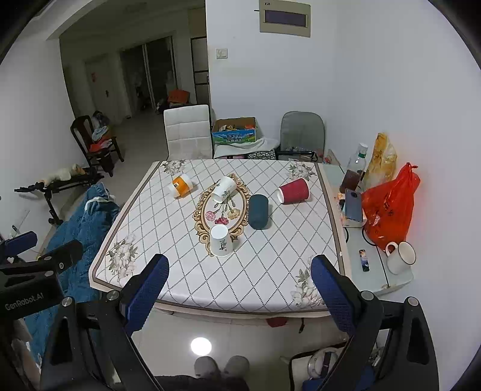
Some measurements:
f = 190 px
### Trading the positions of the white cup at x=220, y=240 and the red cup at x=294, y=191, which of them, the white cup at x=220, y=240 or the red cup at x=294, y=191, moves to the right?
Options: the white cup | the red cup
the white cup

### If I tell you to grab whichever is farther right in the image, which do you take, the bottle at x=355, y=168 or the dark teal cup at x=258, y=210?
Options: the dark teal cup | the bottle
the bottle

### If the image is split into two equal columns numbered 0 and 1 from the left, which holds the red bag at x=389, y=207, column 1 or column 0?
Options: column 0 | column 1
column 1

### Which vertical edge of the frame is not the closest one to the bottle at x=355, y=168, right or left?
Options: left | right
left

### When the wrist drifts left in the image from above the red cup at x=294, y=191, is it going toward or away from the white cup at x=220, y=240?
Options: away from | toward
toward

